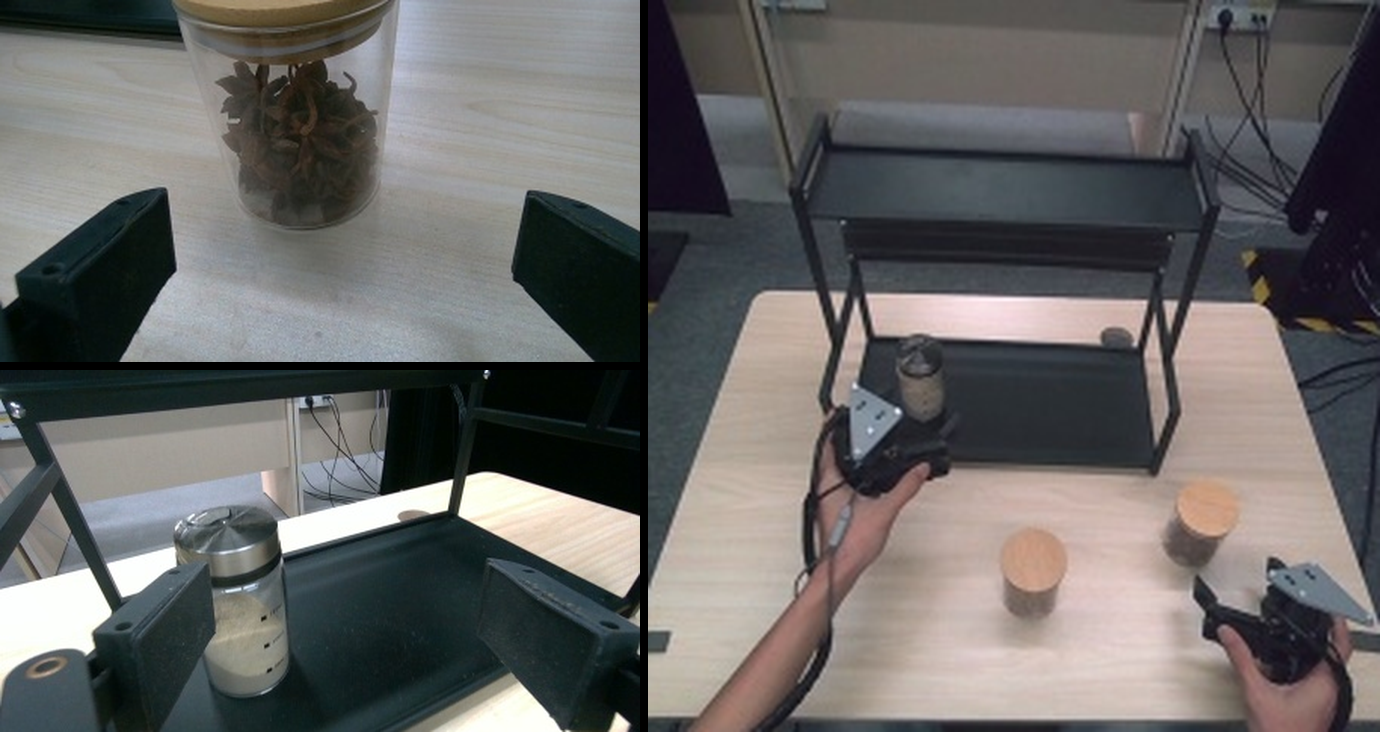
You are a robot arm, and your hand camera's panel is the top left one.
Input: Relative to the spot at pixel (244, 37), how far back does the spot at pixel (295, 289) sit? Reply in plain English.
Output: It's 42 millimeters deeper.
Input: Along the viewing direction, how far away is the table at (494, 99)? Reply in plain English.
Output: It's roughly 193 millimeters from the lens.
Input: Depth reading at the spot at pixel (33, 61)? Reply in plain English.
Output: Depth: 247 millimeters.
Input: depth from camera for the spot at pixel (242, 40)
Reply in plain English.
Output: It's roughly 88 millimeters from the lens.
